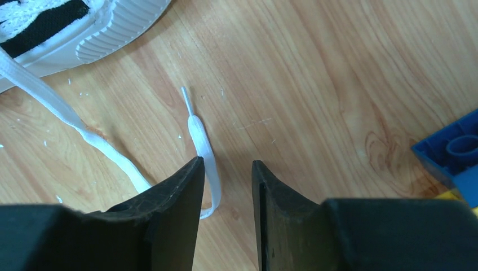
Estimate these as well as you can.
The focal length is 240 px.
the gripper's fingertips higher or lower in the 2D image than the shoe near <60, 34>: lower
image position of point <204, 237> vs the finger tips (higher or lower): lower
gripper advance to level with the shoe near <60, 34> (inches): 1
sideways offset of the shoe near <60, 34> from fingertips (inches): 3 left
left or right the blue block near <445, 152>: right
